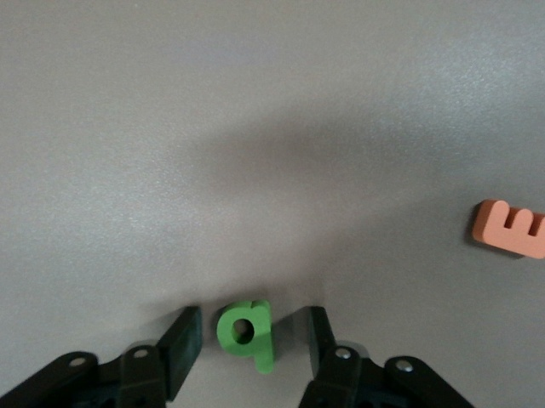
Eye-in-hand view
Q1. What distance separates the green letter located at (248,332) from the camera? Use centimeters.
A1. 15.4 centimeters

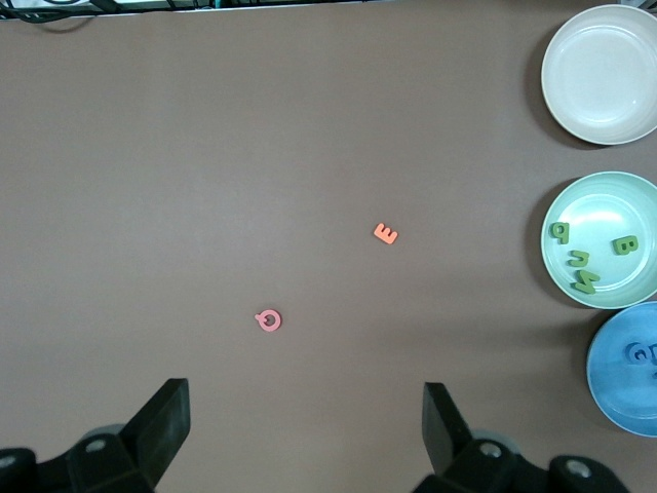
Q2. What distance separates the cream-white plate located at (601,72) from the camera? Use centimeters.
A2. 58.2 centimeters

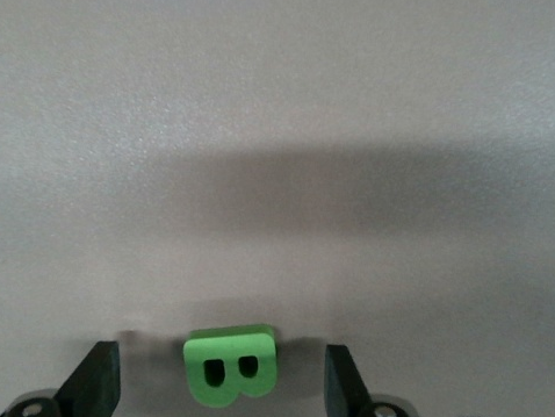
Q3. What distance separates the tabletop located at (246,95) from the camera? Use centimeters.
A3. 15.0 centimeters

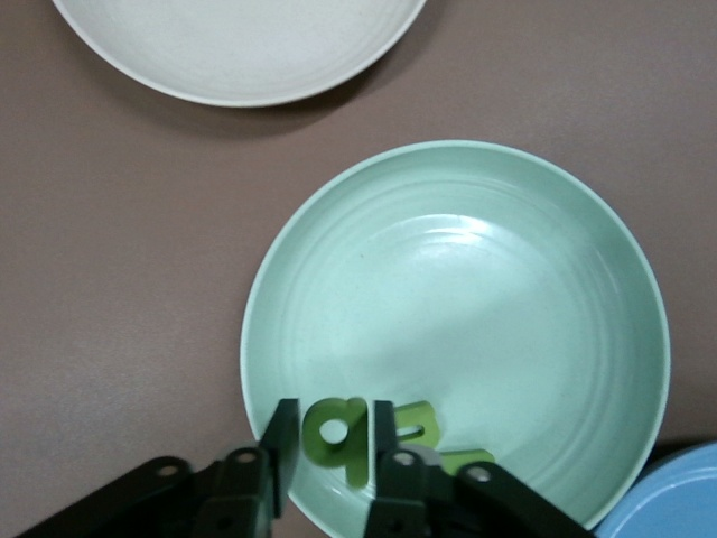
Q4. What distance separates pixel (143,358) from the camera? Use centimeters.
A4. 21.7 centimeters

